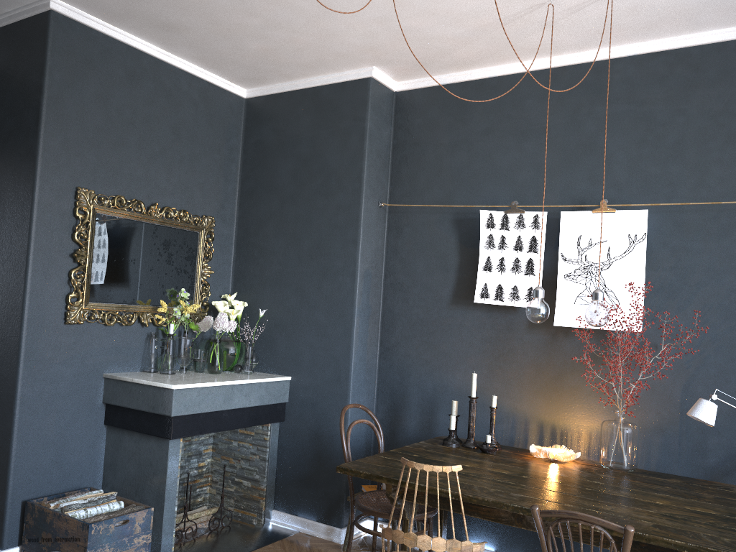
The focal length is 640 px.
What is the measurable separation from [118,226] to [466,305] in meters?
2.15

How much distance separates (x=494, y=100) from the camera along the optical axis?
3961 millimetres

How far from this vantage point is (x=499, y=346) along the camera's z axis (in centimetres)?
382

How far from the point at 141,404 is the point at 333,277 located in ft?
4.56

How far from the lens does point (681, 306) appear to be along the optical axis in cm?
331

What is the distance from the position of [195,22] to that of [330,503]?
9.80 feet

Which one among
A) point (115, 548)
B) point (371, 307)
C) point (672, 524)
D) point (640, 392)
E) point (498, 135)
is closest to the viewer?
point (672, 524)

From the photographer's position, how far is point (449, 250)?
4.05 m

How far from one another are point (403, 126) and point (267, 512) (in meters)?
2.73

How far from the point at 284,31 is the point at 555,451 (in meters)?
2.77

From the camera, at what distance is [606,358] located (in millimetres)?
3495

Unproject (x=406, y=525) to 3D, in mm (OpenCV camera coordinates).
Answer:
(185, 1149, 3066)

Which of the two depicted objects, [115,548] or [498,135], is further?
[498,135]

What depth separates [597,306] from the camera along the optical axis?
2893 mm

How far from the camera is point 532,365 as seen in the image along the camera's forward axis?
146 inches

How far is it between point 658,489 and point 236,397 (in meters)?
2.34

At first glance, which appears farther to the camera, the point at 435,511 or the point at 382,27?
the point at 382,27

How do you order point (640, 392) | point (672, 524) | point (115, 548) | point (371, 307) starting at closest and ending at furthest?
point (672, 524) → point (115, 548) → point (640, 392) → point (371, 307)

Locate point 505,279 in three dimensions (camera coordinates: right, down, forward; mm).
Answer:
(807, -37, 3736)

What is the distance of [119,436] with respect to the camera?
12.2 feet

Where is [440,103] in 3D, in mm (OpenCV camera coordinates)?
(476, -1194, 4158)

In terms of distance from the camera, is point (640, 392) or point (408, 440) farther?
point (408, 440)

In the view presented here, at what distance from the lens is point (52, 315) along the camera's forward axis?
3487mm
